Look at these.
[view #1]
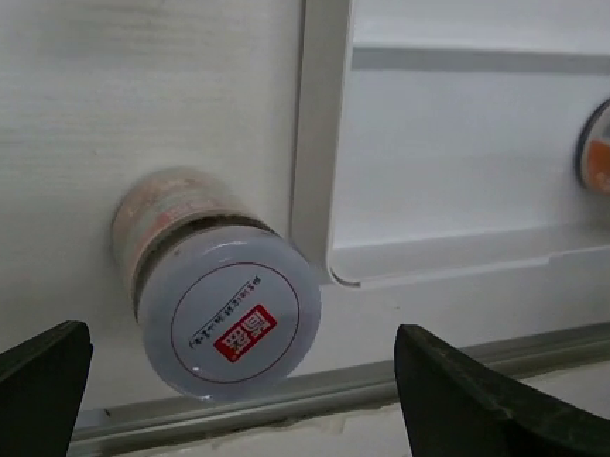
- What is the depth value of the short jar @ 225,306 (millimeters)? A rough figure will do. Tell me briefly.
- It's 175 millimetres away.
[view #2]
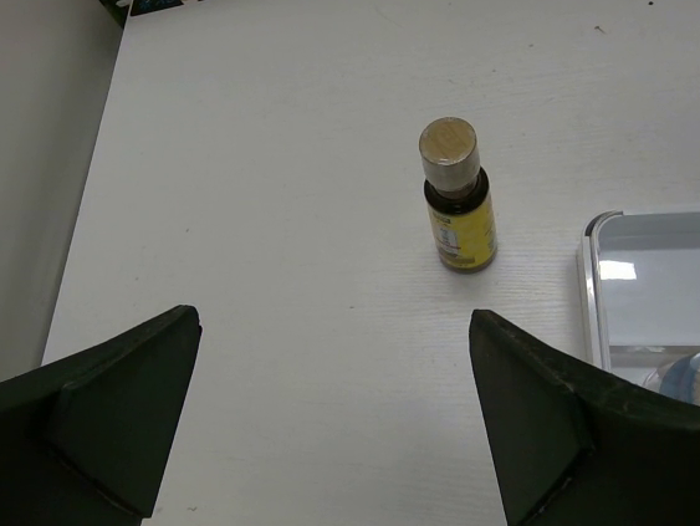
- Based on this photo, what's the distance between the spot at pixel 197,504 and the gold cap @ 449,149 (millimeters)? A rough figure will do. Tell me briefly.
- I get 320 millimetres.
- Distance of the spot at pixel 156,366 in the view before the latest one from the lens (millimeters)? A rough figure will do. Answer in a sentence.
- The camera is 173 millimetres from the spot at pixel 156,366 in the view before the latest one.
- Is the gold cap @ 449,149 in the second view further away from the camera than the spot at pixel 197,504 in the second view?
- nope
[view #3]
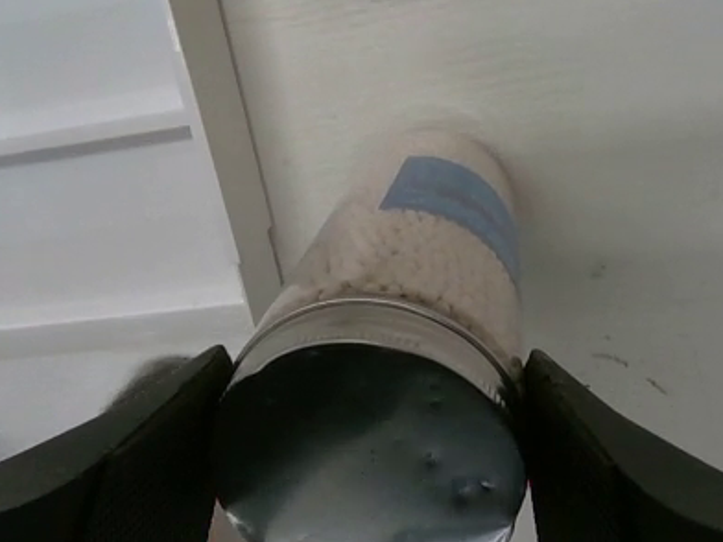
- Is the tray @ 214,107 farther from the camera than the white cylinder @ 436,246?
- yep
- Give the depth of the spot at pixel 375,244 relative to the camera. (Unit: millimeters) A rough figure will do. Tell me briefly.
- Roughly 146 millimetres from the viewpoint.
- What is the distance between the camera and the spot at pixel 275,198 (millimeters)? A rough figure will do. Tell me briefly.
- Depth: 283 millimetres.
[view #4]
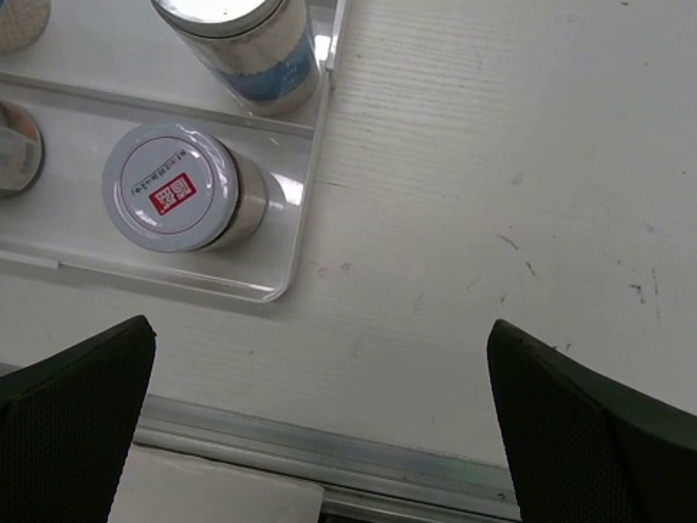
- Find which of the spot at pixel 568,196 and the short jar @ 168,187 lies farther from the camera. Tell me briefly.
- The spot at pixel 568,196 is further away.
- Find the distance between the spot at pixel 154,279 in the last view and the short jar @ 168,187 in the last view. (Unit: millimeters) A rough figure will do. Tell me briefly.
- I'd say 116 millimetres.
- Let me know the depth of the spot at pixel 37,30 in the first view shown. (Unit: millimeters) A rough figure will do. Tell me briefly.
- Around 212 millimetres.
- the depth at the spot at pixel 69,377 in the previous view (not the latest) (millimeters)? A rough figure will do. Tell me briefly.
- That's 329 millimetres.
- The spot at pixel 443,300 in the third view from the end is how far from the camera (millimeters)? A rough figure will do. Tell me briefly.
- About 367 millimetres.
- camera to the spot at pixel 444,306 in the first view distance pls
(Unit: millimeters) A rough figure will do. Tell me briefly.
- About 348 millimetres from the camera.
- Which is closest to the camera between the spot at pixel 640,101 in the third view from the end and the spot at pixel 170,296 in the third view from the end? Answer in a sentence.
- The spot at pixel 640,101 in the third view from the end is closest.
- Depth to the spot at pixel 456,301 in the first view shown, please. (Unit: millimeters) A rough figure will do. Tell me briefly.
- Looks like 350 millimetres.
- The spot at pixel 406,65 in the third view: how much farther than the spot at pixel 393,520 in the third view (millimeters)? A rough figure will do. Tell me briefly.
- Around 137 millimetres, I think.
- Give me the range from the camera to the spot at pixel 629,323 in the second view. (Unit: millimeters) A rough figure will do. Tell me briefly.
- 319 millimetres, roughly.
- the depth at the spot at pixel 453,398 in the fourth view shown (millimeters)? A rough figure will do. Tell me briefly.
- I'd estimate 357 millimetres.
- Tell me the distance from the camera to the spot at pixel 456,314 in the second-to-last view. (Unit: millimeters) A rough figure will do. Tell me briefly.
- Approximately 125 millimetres.
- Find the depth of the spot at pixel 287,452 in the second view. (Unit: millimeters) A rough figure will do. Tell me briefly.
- Around 363 millimetres.
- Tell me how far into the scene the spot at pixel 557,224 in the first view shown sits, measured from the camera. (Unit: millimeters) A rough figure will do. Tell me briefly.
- It's 357 millimetres away.
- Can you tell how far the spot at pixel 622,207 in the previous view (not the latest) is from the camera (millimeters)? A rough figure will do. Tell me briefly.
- About 259 millimetres.
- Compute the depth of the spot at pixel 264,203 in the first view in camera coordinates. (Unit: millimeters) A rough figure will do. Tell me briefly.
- It's about 275 millimetres away.
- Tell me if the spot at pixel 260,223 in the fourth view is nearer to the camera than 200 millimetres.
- nope
